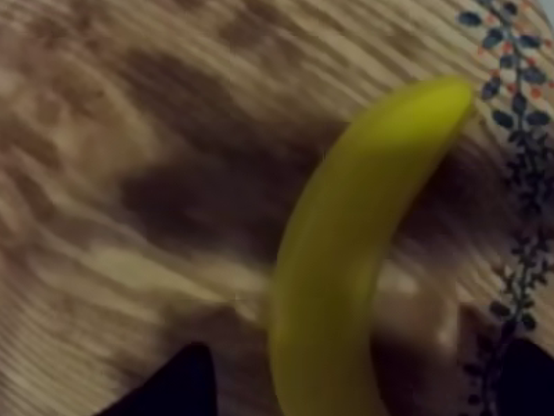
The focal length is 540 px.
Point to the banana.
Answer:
[345, 279]

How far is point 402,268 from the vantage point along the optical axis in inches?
7.12

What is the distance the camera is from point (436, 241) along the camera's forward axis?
17.8 cm

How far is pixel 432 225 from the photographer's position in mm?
177

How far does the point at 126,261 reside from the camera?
199mm
